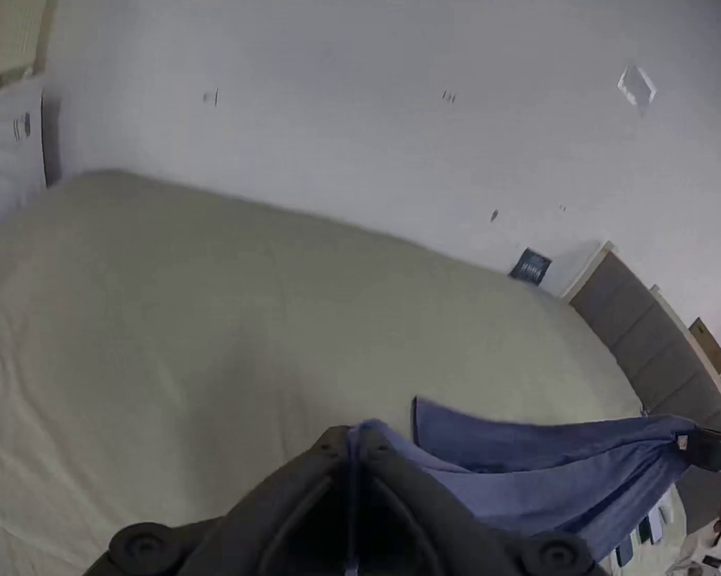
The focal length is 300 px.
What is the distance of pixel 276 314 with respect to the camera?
0.528 metres

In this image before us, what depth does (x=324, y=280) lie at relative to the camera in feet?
2.180

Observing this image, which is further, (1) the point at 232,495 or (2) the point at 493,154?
(2) the point at 493,154

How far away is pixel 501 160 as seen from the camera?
88.8 cm

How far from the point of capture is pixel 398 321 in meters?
0.643

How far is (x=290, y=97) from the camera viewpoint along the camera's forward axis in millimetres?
726

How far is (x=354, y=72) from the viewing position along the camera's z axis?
699 mm

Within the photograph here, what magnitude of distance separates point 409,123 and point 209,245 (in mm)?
664

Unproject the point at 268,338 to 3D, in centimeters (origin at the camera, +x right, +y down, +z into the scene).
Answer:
(-15.6, 8.5, 47.7)

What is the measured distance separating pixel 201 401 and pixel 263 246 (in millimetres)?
430

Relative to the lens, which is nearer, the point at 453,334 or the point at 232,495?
the point at 232,495

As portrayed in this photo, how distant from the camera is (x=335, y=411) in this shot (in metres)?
0.417

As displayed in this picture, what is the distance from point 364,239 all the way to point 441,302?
12.29 inches

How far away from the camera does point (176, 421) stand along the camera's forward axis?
0.310m

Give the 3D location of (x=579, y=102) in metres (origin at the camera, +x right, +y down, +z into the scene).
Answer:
(0.793, -0.691, 0.739)

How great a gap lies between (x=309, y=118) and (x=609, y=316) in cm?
125.8

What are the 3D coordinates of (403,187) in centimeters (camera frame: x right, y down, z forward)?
(14.2, -33.3, 93.1)

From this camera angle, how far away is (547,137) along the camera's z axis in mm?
835

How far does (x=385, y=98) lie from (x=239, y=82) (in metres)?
0.428

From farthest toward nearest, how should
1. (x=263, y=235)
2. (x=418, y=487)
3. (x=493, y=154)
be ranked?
(x=493, y=154), (x=263, y=235), (x=418, y=487)

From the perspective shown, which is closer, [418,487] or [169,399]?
[418,487]

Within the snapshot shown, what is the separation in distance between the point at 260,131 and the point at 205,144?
18.0 centimetres

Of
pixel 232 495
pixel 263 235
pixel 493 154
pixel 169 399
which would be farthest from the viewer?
pixel 493 154
